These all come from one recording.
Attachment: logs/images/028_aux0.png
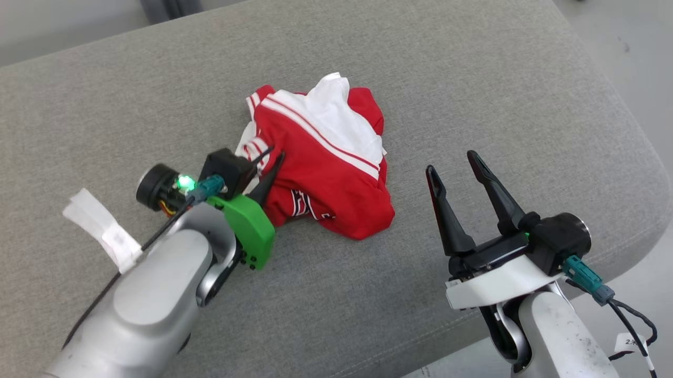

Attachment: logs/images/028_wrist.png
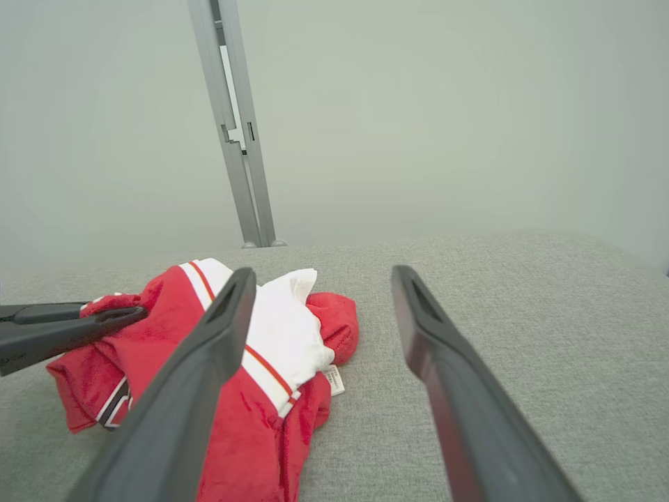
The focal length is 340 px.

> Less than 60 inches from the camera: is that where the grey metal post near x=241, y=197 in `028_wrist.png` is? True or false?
true
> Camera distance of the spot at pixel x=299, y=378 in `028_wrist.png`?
8.6 inches
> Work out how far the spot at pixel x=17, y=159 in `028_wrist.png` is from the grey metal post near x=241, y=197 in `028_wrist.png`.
20.2 inches
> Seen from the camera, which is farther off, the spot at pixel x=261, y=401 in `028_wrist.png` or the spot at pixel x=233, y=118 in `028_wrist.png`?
the spot at pixel x=233, y=118 in `028_wrist.png`
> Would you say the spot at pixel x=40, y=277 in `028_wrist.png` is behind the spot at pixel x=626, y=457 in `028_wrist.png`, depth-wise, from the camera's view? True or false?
true
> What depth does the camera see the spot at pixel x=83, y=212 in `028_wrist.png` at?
30.2 inches
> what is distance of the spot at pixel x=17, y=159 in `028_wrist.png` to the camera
27.7 inches
